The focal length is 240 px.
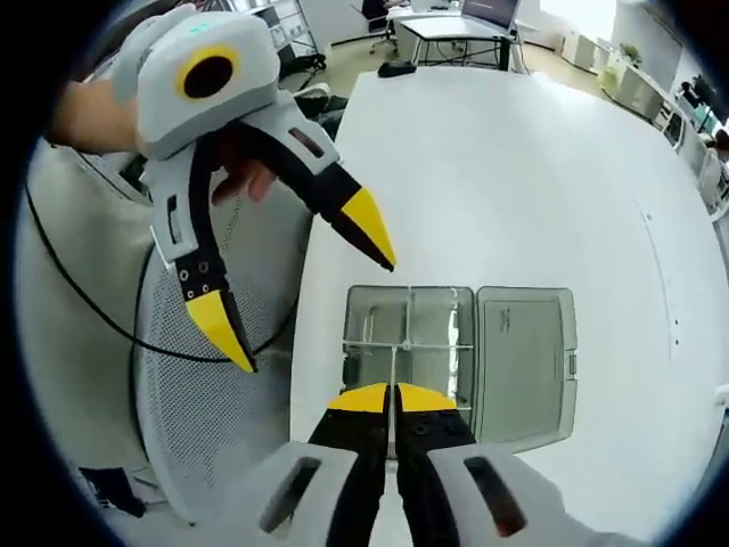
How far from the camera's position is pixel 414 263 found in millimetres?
276

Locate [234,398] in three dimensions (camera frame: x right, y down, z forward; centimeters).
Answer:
(-17.7, 14.3, 22.3)

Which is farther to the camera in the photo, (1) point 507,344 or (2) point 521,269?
(2) point 521,269

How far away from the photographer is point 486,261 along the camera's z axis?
261 mm

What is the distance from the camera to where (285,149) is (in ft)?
0.36

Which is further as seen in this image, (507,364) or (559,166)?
(559,166)

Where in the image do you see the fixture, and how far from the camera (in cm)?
(408, 343), 24.6 cm

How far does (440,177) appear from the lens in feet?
1.02

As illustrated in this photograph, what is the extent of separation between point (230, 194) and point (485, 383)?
262 millimetres

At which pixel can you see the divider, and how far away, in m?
(393, 367), 0.240 m

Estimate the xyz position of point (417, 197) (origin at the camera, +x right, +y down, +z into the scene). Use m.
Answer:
(0.047, -0.107, 0.306)

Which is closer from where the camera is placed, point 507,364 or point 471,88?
point 507,364

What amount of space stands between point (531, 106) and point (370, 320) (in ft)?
1.80

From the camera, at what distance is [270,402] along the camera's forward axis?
0.852 ft

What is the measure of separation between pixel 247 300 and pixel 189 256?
182mm

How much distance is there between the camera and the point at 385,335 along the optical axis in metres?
0.25

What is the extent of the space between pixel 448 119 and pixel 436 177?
15.8 centimetres

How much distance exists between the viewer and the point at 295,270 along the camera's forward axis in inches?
12.55

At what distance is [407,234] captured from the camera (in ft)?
0.95
